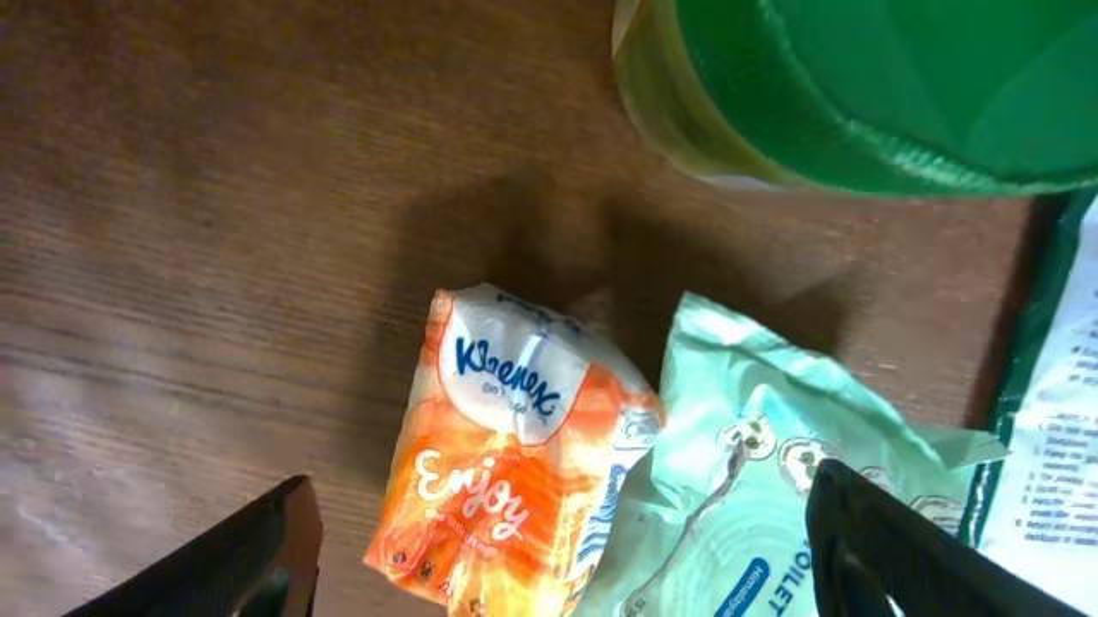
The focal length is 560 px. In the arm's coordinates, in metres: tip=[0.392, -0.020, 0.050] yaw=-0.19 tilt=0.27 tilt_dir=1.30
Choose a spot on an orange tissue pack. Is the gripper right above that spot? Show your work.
Orange tissue pack: at (506, 455)
Spot straight below the gripper: (542, 438)
Gap right in the image ≈ -0.008 m
Gap up in the image ≈ -0.006 m
Image right, in the arm's axes = (cos(yaw), sin(yaw)) = (cos(-0.19), sin(-0.19)) = (0.982, -0.189)
Image up, in the arm's axes = (-sin(yaw), cos(yaw)) = (0.189, 0.982)
Move = gap right × image right + gap up × image up = -0.008 × (0.982, -0.189) + (-0.006) × (0.189, 0.982) = (-0.009, -0.004) m
New position = tip + move = (0.392, -0.020) + (-0.009, -0.004) = (0.383, -0.024) m
Length of the move = √((-0.009)² + (-0.004)²) = 0.010 m
Lined up (within 0.02 m)? 0.010 < 0.02, so yes
